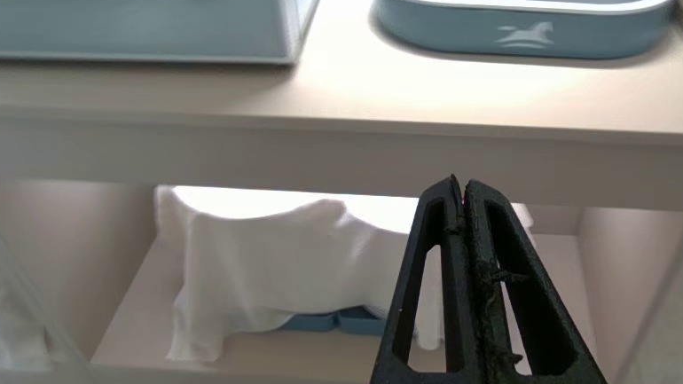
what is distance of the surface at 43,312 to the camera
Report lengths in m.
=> 0.866
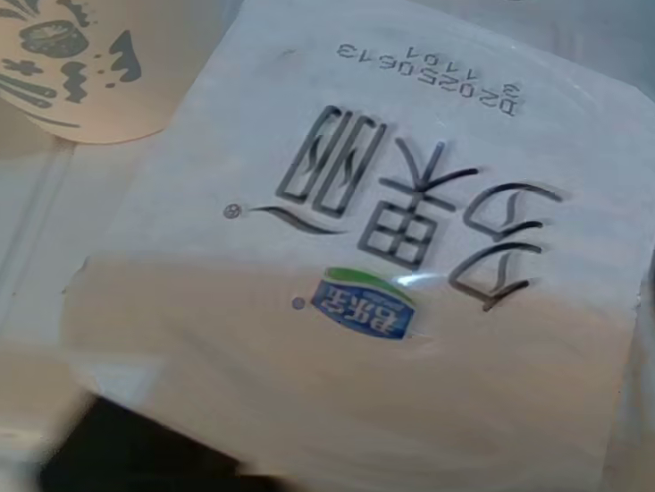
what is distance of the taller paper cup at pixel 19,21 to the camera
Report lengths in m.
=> 0.108
